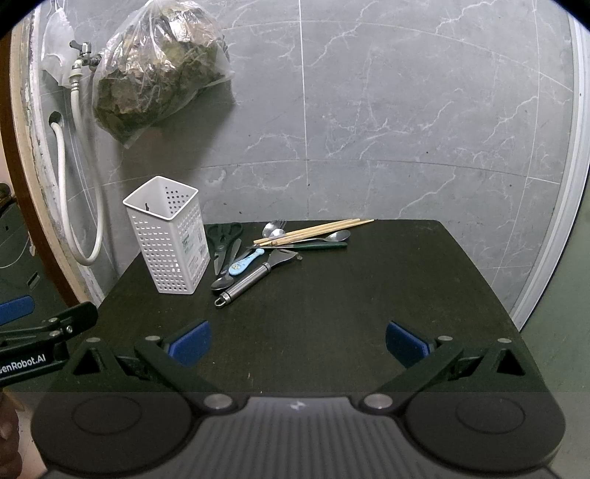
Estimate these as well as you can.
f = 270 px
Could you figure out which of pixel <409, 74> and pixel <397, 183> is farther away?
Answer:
Pixel <397, 183>
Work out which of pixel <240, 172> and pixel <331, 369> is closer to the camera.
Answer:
Pixel <331, 369>
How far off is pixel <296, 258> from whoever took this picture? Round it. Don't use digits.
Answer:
Forty-eight centimetres
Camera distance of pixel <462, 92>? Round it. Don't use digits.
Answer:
Forty-three centimetres
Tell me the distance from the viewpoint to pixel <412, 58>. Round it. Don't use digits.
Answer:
Forty centimetres
